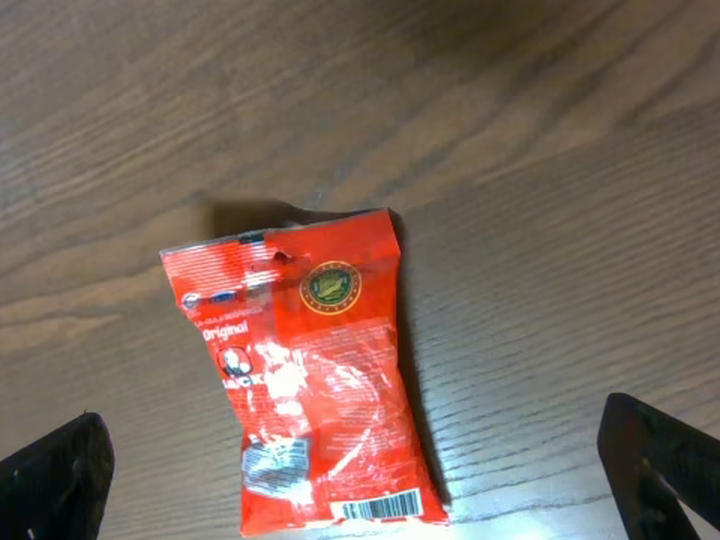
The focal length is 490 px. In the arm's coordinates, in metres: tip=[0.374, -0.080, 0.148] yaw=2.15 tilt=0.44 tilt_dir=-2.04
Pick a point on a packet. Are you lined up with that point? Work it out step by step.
Packet: at (284, 291)
Spot straight below the gripper: (414, 322)
Error right in the picture ≈ -0.058 m
Error up in the picture ≈ 0.017 m
Picture right, in the arm's axes = (cos(yaw), sin(yaw)) = (cos(2.15), sin(2.15)) = (-0.547, 0.837)
Picture up, in the arm's axes = (-sin(yaw), cos(yaw)) = (-0.837, -0.547)
Move = error right * picture right + error up * picture up = -0.058 * (-0.547, 0.837) + 0.017 * (-0.837, -0.547) = (0.017, -0.058) m
New position = tip + move = (0.374, -0.080) + (0.017, -0.058) = (0.391, -0.138) m
Distance to move = sqrt(0.017^2 + (-0.058)^2) = 0.060 m
Lined up (within 0.02 m)? 0.060 >= 0.02, so no
